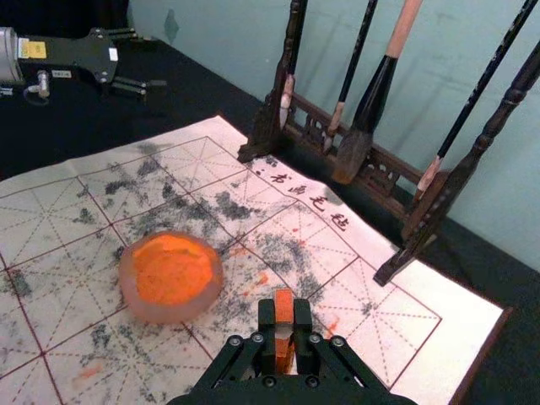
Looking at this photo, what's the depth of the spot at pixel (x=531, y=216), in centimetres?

37.8 cm

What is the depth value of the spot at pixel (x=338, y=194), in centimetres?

45.2 cm

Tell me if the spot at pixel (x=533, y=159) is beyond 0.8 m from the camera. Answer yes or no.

No

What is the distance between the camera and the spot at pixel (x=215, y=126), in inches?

21.5 in

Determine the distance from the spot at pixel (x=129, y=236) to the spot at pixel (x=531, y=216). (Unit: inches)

17.8 in

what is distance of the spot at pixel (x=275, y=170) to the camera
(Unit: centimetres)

47.8 cm

